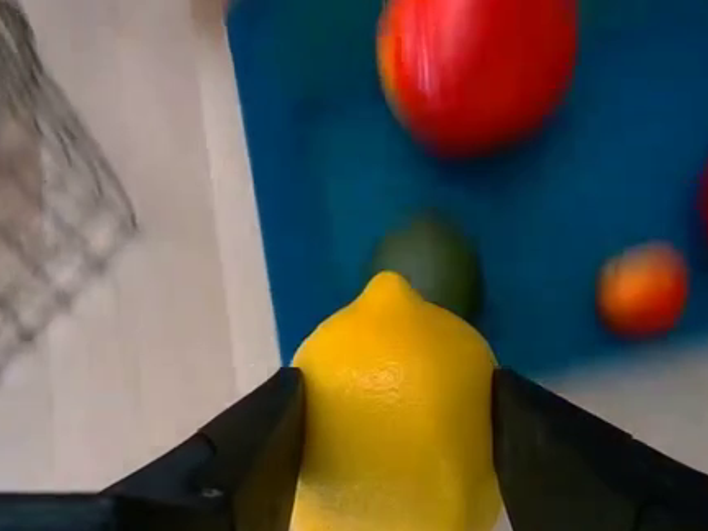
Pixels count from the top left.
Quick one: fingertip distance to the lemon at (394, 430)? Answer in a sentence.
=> The distance from the fingertips to the lemon at (394, 430) is 14 mm.
